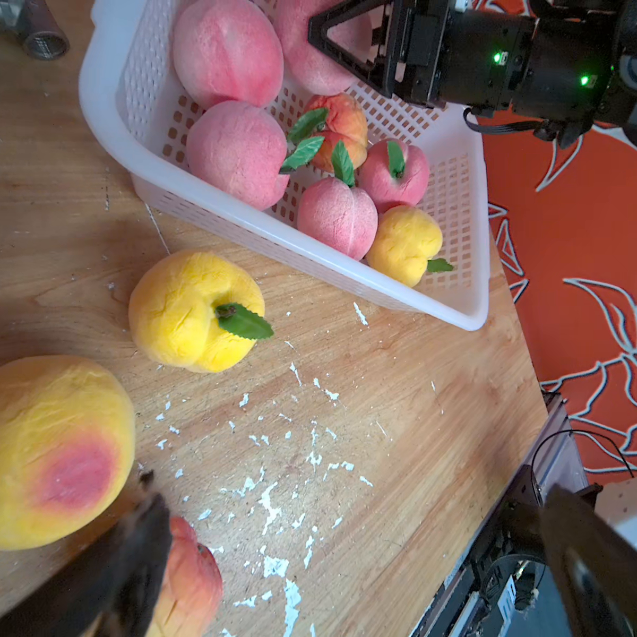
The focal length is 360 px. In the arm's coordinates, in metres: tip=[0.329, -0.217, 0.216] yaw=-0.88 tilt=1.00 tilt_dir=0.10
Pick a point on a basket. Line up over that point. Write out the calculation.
Basket: at (89, 88)
Going straight down, the gripper lands at: (153, 461)
Gap right in the picture ≈ -0.075 m
Gap up in the picture ≈ 0.154 m
Picture right, in the arm's axes = (cos(yaw), sin(yaw)) = (cos(-0.88), sin(-0.88)) = (0.637, -0.771)
Picture up, in the arm's axes = (-sin(yaw), cos(yaw)) = (0.771, 0.637)
Move = gap right · picture right + gap up · picture up = -0.075 · (0.637, -0.771) + 0.154 · (0.771, 0.637) = (0.071, 0.156) m
Target = tip + move = (0.329, -0.217) + (0.071, 0.156) = (0.400, -0.061) m
Distance to move = √(0.071² + 0.156²) = 0.171 m
Lined up before the move (within 0.02 m)? 0.171 ≥ 0.02, so no
